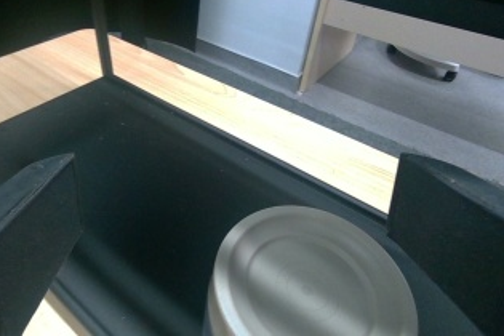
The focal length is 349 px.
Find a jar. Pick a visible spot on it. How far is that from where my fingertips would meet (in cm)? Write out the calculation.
Where the fingertips would meet: pixel (231, 163), depth ≈ 11.2 cm
Jar: pixel (313, 271), depth ≈ 14.6 cm
Forward = object depth - fingertip depth = 14.6 - 11.2 = 3.4 cm
Right of the fingertips ≈ 3.7 cm
Down from the fingertips ≈ 4.7 cm
Straight-line distance = √(forward² + right² + down²) = √(3.4² + 3.7² + 4.7²) = 6.9 cm
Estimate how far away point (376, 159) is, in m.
0.351
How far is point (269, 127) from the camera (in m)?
0.382
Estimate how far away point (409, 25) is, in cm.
118.6
